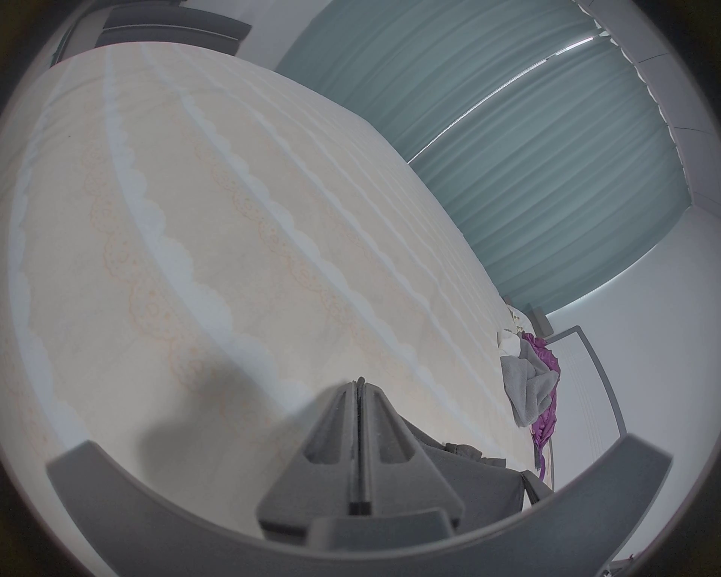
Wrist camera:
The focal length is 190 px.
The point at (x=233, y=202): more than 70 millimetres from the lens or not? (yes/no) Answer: Yes.
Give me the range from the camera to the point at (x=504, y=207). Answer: Somewhere near 1118 millimetres.
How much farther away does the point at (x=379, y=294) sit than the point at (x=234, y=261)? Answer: It's 71 millimetres deeper.
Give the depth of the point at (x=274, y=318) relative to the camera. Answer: 90 millimetres.
